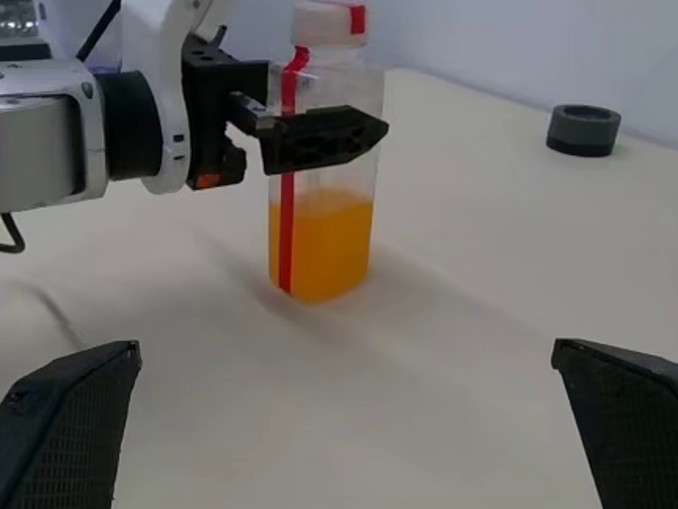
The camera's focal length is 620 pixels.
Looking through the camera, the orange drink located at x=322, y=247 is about 361 mm away.
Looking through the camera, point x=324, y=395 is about 292 mm away.
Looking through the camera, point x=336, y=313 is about 356 mm away.
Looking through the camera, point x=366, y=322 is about 350 mm away.
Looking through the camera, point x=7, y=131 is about 244 mm away.
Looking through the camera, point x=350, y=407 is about 286 mm away.
